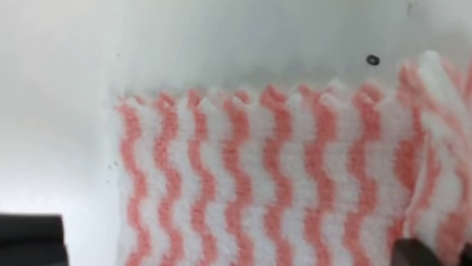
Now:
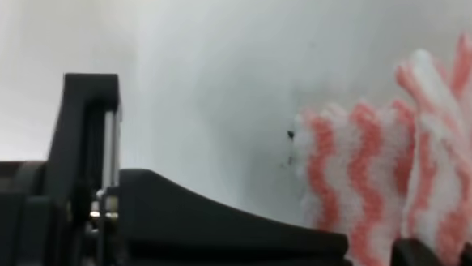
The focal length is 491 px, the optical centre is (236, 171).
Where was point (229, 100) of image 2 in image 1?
[58, 104]
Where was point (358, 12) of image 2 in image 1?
[149, 13]
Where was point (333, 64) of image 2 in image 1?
[137, 61]
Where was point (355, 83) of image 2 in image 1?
[156, 76]
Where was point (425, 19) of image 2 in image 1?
[201, 14]
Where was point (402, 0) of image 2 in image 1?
out of view
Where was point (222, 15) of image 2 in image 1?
[42, 26]
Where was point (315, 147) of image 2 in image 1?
[128, 137]
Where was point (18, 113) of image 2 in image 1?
out of view
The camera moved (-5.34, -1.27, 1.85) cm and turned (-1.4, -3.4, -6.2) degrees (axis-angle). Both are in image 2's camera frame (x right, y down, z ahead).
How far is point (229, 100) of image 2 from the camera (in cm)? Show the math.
In image 1: (58, 104)
Lens distortion: small
Corrected for the turn = (58, 104) rotated by (1.4, 3.4, 6.2) degrees = (98, 76)
Disparity in x = 98 - 229 = -131 px
Pixels from centre = 98 - 236 = -138 px
Depth = (focal length × move right - pixels from centre × move ahead) / disparity = (491 × (-5.34) - (-138) × 1.85) / (-131) = (-2621.94 - (-255.3)) / (-131) = -2366.64 / (-131) = 18.1 cm
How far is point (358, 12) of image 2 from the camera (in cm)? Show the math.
In image 1: (149, 13)
Lens distortion: small
Corrected for the turn = (149, 13) rotated by (1.4, 3.4, 6.2) degrees = (196, -6)
Disparity in x = 196 - 358 = -162 px
Pixels from centre = 196 - 236 = -40 px
Depth = (focal length × move right - pixels from centre × move ahead) / disparity = (491 × (-5.34) - (-40) × 1.85) / (-162) = (-2621.94 - (-74)) / (-162) = -2547.94 / (-162) = 15.7 cm
